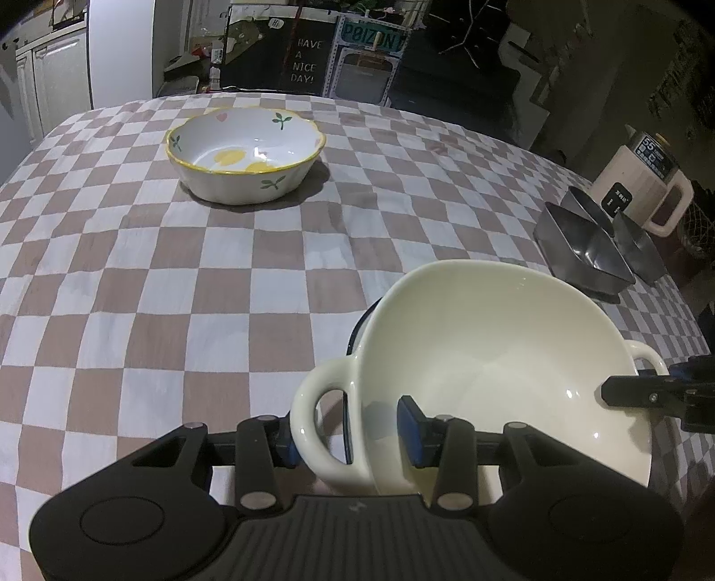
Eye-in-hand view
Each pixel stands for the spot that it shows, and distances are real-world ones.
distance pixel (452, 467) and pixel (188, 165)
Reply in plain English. About 26.4 centimeters.
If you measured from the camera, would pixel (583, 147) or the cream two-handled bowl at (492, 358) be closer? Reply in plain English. The nearer one is the cream two-handled bowl at (492, 358).
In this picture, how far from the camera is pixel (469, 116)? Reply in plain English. Roughly 172.2 centimeters from the viewpoint.
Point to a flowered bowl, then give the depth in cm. (246, 154), 30.1 centimeters
